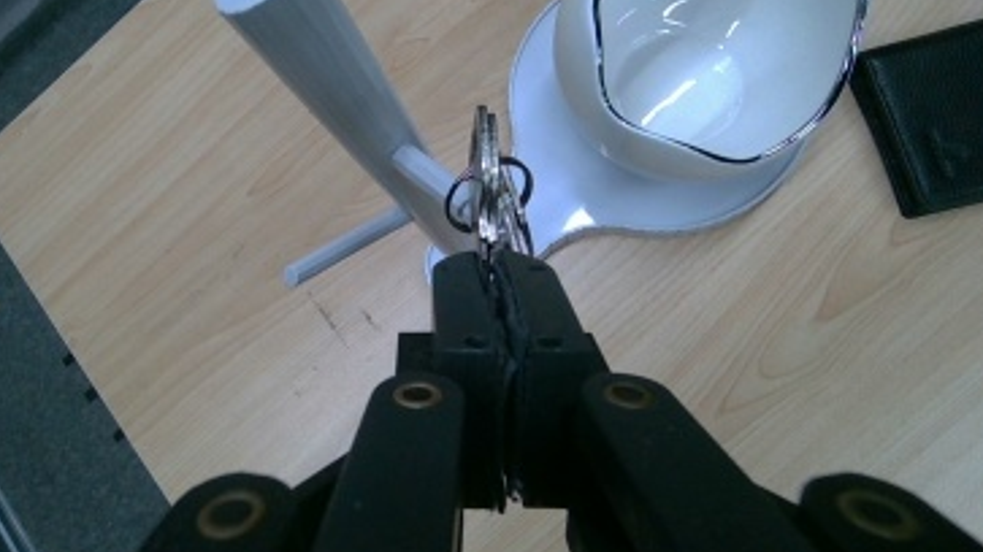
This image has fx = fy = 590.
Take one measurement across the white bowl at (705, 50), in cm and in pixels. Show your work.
Real span ≈ 13.2 cm
Edges: (556, 60), (851, 60)
Span in the image = 851 − 556 = 295 px
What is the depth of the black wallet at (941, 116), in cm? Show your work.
Real span ≈ 9.2 cm
Edges: (921, 35), (963, 203)
Span in the image = √((963 − 921)² + (203 − 35)²) = 173 px
Distance from the camera = focal length × real span / span in the image = 590 × 9.2 / 173 = 31.4 cm
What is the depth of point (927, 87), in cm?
30.4
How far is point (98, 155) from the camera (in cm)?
41.5
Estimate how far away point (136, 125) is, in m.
0.413
